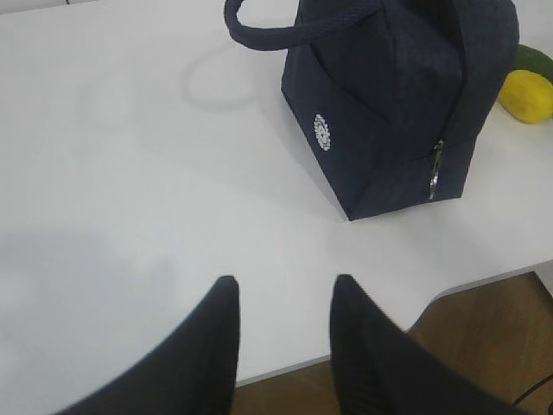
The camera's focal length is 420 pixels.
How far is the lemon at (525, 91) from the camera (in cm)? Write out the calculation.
Physical size ≈ 5.8 cm
Endpoints: (525, 70), (525, 122)
Size in pixels = 122 − 70 = 52 px
Depth = focal length × physical size / size in pixels = 420 × 5.8 / 52 = 46.8 cm
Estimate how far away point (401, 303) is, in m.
0.360
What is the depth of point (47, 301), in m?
0.358
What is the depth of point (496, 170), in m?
0.448
